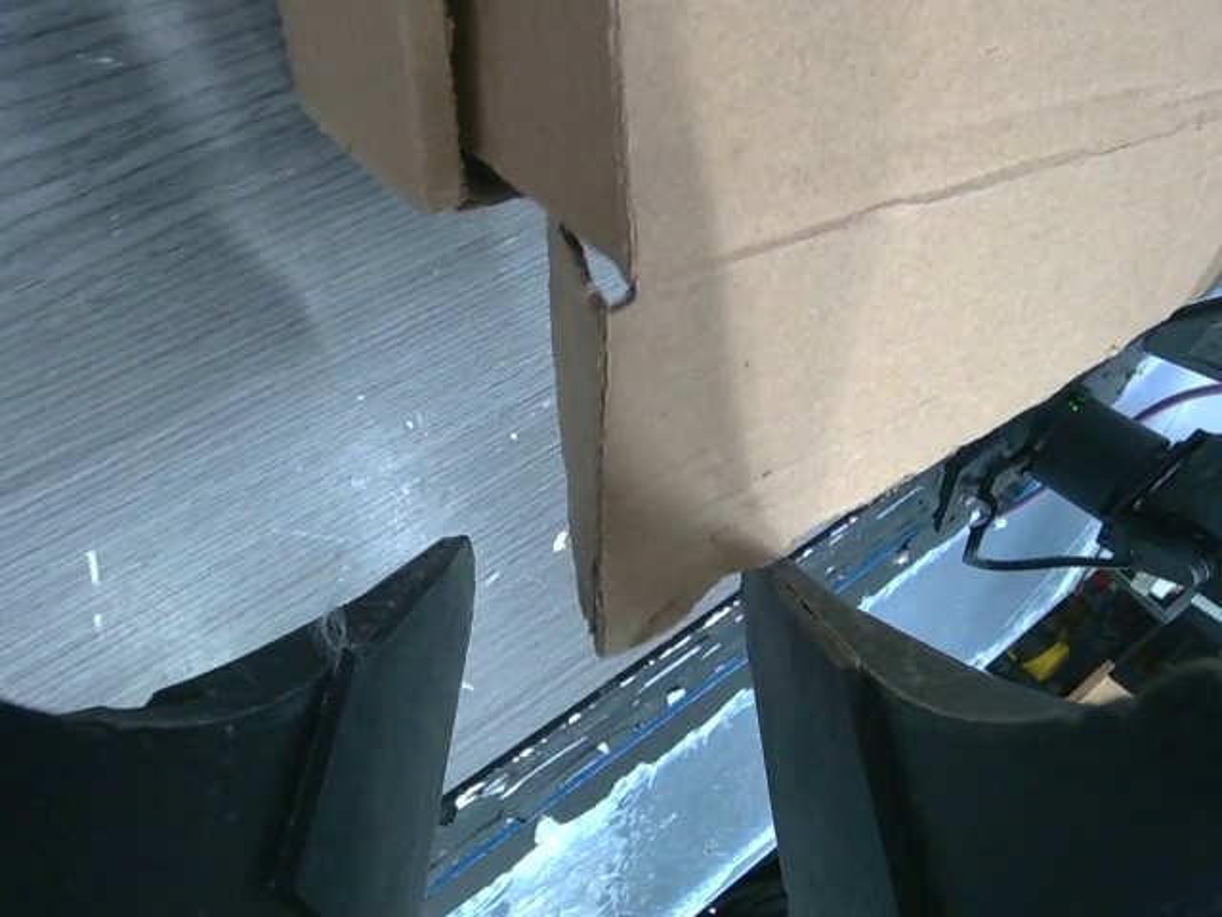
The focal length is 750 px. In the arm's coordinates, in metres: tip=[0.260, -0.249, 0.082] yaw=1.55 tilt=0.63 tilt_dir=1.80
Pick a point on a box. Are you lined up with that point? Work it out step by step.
Box: at (881, 218)
Where the gripper would land if lowered straight down: (444, 376)
Gap right in the image ~ 0.023 m
Gap up in the image ~ 0.073 m
Image right, in the arm's axes = (cos(yaw), sin(yaw)) = (cos(1.55), sin(1.55)) = (0.021, 1.000)
Image up, in the arm's axes = (-sin(yaw), cos(yaw)) = (-1.000, 0.021)
Move = gap right * image right + gap up * image up = 0.023 * (0.021, 1.000) + 0.073 * (-1.000, 0.021) = (-0.073, 0.025) m
New position = tip + move = (0.260, -0.249) + (-0.073, 0.025) = (0.187, -0.224) m
Length of the move = sqrt((-0.073)**2 + 0.025**2) = 0.077 m
Lined up (within 0.02 m)? 0.077 >= 0.02, so no
